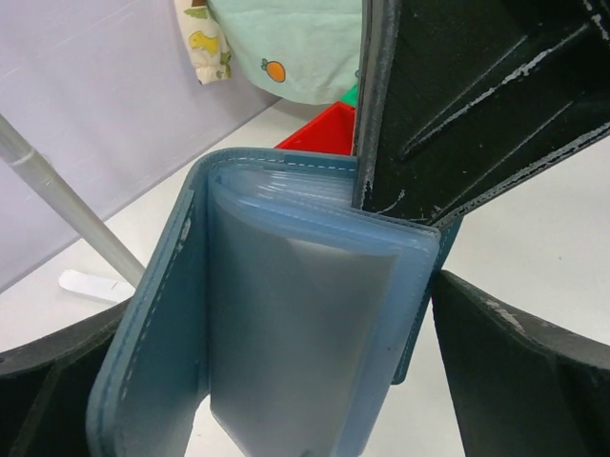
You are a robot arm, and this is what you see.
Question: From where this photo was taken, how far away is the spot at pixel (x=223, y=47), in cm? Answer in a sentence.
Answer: The spot at pixel (x=223, y=47) has a depth from the camera of 63.1 cm.

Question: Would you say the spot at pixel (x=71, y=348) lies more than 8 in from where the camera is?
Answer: no

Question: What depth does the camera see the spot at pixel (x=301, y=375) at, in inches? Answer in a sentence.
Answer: The spot at pixel (x=301, y=375) lies at roughly 4.7 in from the camera.

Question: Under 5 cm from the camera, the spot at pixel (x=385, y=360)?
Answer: no

